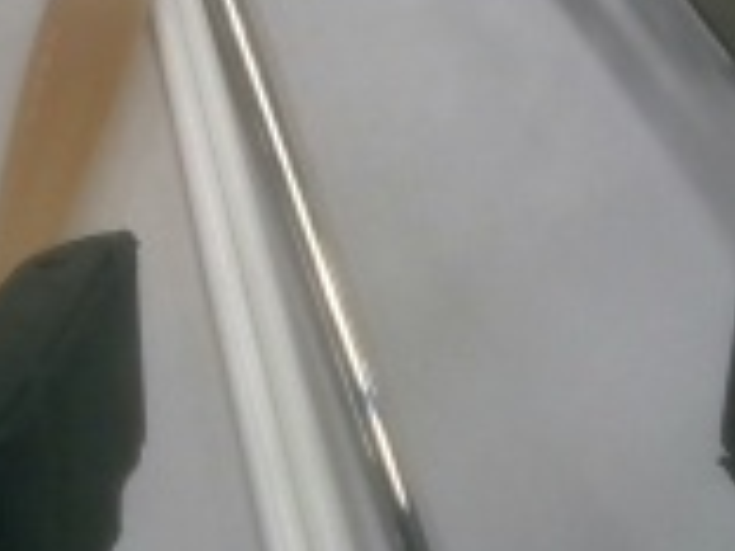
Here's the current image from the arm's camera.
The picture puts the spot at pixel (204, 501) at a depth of 179 mm.
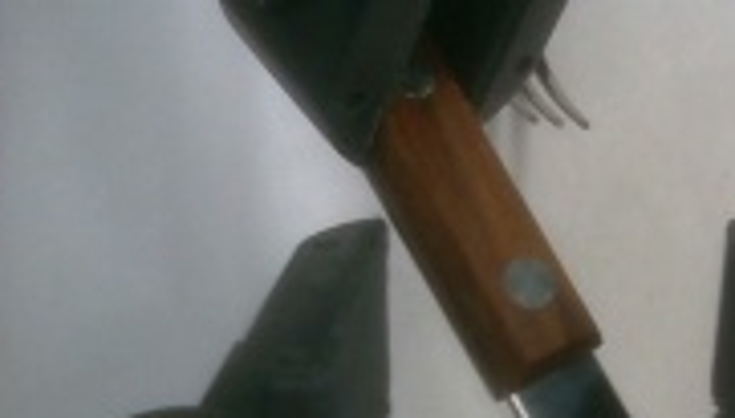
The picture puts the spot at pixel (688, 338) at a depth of 167 mm.
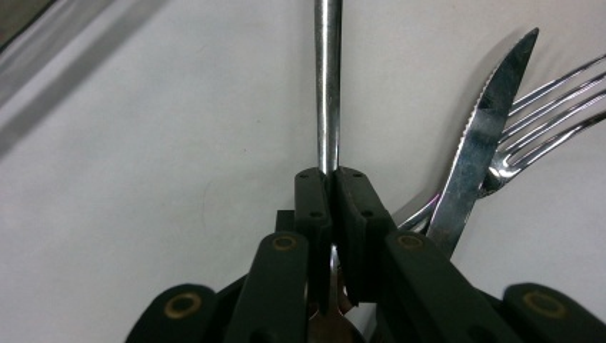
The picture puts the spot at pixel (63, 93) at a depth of 112 mm.
